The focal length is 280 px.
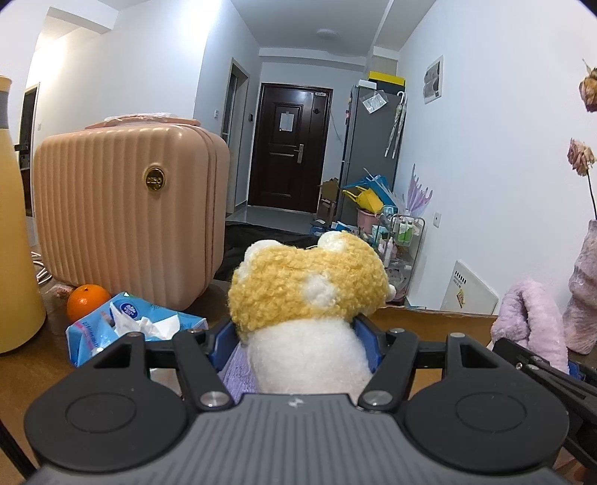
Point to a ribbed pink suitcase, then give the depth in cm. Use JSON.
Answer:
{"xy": [126, 212], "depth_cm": 27.7}

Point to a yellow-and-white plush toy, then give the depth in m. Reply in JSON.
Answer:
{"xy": [307, 294], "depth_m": 0.122}

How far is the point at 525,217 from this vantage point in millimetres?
775

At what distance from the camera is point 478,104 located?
1.089 meters

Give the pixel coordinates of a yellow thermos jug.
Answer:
(14, 238)

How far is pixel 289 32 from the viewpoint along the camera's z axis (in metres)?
2.954

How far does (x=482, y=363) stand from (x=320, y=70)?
15.728 feet

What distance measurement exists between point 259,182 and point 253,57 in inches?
82.60

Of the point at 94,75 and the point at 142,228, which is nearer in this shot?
the point at 142,228

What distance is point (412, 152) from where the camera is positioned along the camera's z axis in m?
2.198

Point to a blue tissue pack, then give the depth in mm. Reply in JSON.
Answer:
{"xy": [130, 324], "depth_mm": 207}

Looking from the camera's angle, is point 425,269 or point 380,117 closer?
point 425,269

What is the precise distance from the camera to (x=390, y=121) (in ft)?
8.256

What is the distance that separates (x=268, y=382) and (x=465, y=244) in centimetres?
141.5

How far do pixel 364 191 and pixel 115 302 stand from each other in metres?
2.480

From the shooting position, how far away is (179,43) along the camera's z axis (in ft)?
6.425

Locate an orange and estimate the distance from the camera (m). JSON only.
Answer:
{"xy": [87, 300], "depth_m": 0.248}

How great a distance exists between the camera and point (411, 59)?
7.203 ft

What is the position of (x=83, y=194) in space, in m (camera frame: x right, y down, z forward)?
(-0.270, -0.069, 0.270)

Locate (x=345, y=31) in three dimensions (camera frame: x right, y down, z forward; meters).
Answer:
(0.611, -2.771, 2.713)

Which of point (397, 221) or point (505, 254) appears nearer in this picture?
point (505, 254)

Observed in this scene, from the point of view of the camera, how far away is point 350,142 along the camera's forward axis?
2627 millimetres
